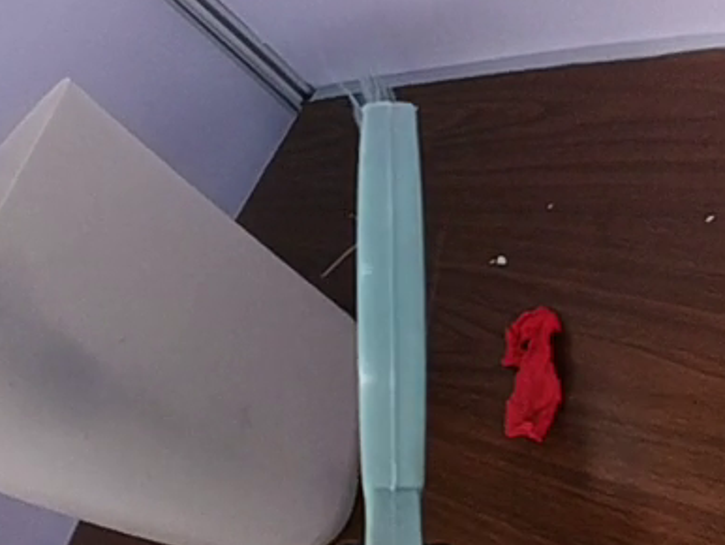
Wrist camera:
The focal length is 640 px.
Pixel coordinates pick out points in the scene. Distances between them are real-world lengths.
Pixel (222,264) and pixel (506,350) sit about 0.17 metres from each other.
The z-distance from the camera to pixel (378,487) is 0.09 metres.
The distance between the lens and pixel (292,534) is 0.35 metres.
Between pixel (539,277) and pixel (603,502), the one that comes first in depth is pixel (603,502).
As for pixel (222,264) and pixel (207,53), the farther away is pixel (207,53).
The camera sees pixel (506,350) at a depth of 0.37 metres.
